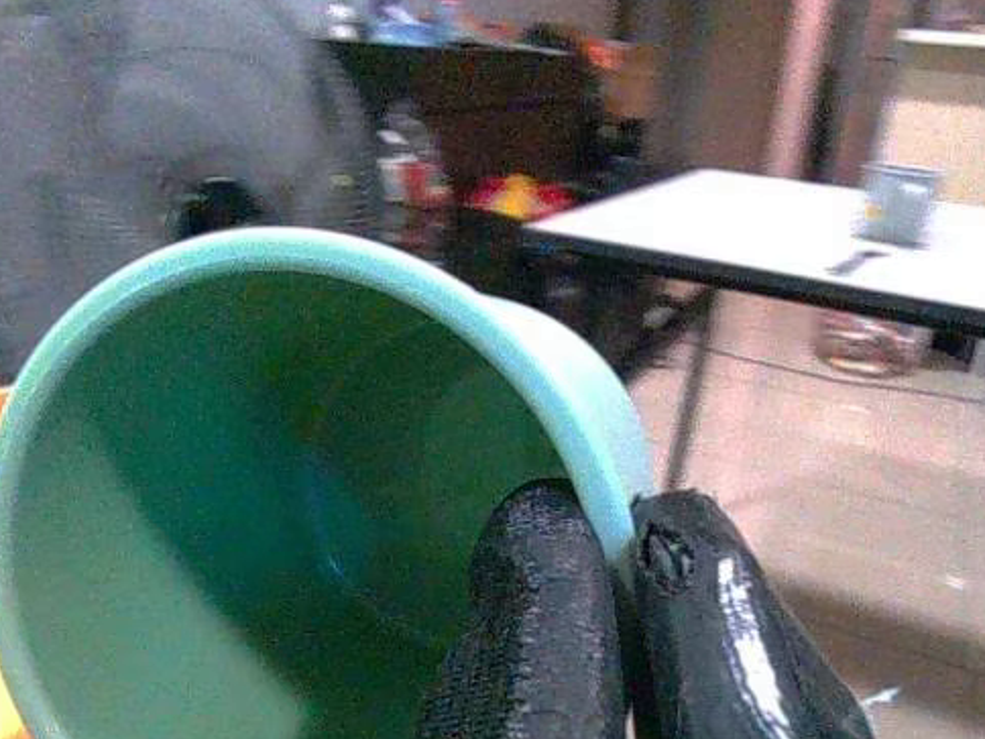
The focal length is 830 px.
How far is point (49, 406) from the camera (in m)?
0.09
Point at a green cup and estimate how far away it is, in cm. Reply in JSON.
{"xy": [257, 452], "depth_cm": 14.0}
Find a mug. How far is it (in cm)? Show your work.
Position in the image: (898, 190)
Edges: (865, 200), (930, 208)
Size in pixels = √((930 - 865)² + (208 - 200)²) = 65 px
Real size ≈ 7.0 cm
Depth = focal length · real size / size in pixels = 830 · 7.0 / 65 = 89.4 cm
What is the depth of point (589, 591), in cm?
7.1
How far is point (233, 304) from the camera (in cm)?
10.4
